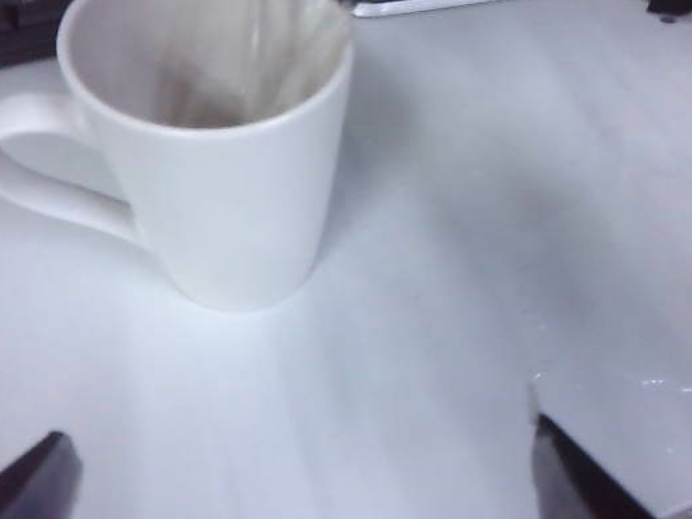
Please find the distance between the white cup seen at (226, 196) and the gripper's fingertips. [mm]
98 mm
